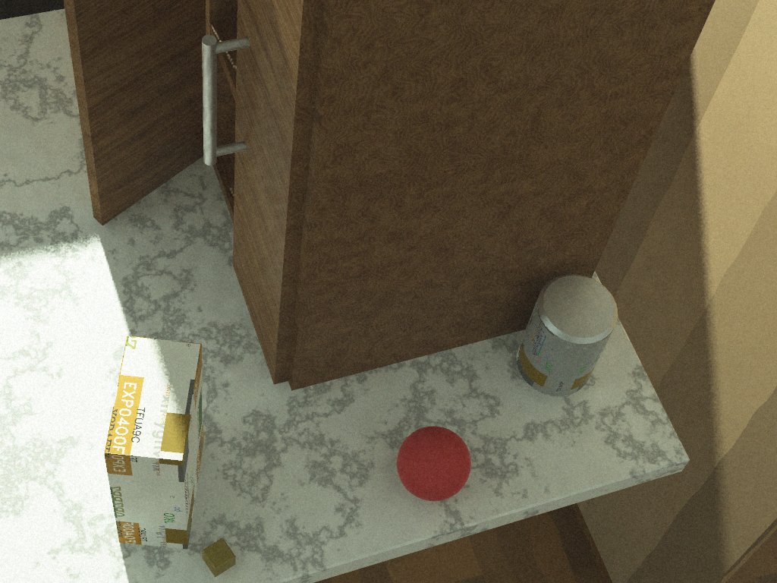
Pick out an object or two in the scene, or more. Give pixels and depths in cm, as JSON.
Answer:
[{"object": "ball", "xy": [433, 463], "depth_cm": 114.4}, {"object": "can", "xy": [566, 334], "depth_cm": 117.4}]

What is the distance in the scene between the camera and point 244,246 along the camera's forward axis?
1.211m

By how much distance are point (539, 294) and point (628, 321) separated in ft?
1.824

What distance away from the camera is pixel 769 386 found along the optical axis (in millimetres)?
1467

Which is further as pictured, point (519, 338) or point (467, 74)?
point (519, 338)

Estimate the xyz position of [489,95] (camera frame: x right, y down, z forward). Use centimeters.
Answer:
(7.2, -14.1, 94.6)

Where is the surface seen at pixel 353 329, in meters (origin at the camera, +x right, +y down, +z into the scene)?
(-0.031, 0.034, 1.177)

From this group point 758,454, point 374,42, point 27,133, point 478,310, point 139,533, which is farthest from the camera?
point 758,454

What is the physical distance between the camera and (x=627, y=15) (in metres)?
0.922

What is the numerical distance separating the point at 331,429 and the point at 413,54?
0.453 metres

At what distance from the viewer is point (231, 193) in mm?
1329

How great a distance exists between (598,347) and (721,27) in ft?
1.370

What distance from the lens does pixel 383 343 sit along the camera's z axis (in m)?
1.221

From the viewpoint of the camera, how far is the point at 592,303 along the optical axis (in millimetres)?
1195

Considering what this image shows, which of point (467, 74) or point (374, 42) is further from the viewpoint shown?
point (467, 74)

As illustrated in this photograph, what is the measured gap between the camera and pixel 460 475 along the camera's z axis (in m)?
1.154

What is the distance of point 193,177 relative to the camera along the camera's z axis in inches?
53.37

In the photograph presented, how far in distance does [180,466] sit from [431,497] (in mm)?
258
